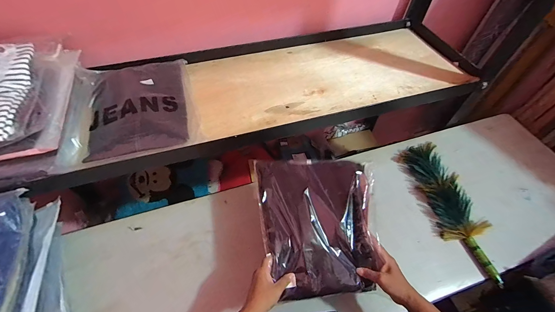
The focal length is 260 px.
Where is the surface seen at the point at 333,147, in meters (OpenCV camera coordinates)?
(0.298, -0.044, 1.363)

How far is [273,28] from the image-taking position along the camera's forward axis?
3.422 feet

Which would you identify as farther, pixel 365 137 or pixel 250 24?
pixel 365 137

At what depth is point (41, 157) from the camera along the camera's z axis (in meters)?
0.54

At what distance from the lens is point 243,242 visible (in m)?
0.70

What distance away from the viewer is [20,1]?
69.5 centimetres

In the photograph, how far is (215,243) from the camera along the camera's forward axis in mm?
684

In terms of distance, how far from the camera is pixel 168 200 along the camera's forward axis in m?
1.09

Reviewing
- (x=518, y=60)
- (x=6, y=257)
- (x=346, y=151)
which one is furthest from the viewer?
(x=346, y=151)

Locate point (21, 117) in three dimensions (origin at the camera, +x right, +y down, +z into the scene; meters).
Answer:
(-0.522, -0.078, 0.524)

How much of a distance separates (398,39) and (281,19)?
1.481 ft

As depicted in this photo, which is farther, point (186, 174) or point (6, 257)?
point (186, 174)

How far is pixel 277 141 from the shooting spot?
137.1cm

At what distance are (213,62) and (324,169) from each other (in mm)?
567

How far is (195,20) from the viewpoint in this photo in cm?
99.0

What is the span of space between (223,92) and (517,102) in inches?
51.42

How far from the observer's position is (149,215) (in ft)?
2.39

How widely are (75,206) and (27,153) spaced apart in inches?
30.52

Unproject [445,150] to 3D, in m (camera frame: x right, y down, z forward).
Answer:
(0.578, -0.020, 0.886)

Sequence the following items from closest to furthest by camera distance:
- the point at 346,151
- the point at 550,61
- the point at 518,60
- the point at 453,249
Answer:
the point at 453,249
the point at 550,61
the point at 518,60
the point at 346,151

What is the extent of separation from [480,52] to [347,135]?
67.3 cm

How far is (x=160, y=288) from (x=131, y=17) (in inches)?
34.03

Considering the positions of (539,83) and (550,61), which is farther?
(539,83)
